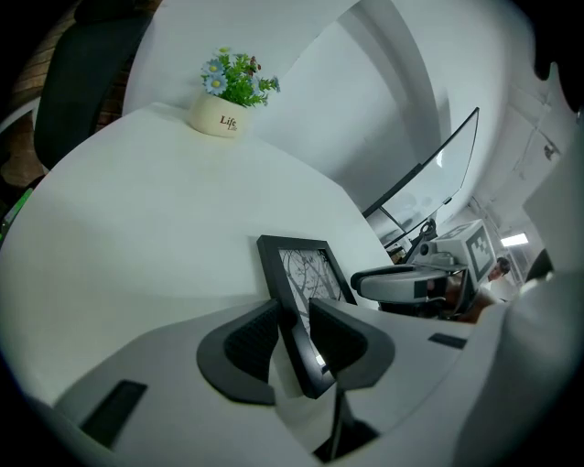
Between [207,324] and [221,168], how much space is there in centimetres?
20.3

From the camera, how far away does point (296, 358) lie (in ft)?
0.282

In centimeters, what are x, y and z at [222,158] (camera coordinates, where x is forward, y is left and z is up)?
(20.1, 11.6, 12.4)

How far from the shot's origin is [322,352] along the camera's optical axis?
8.7 centimetres

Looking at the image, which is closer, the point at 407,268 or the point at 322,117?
the point at 407,268

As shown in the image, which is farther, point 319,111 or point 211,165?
point 319,111

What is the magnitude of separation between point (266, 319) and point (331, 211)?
1.036 ft

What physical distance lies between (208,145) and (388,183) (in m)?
1.296

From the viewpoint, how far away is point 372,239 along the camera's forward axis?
17.53 inches

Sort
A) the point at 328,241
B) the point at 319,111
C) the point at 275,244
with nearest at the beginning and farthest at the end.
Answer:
the point at 275,244 < the point at 328,241 < the point at 319,111

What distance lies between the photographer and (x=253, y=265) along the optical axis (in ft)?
0.417

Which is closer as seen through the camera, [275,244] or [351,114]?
[275,244]

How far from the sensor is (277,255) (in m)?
0.137

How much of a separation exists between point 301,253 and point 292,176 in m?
0.238

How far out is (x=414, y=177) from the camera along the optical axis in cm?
56.1

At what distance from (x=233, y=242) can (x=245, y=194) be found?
3.26 inches

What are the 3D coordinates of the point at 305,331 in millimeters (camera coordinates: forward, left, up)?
(101, -11, -82)

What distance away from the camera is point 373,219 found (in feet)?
4.823

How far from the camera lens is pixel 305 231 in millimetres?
216

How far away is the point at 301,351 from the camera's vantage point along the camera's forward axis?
88 mm

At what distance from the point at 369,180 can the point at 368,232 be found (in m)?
0.683

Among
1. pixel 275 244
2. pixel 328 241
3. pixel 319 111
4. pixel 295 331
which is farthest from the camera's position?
pixel 319 111

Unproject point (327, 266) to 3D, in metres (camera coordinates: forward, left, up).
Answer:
(0.182, -0.048, -0.044)
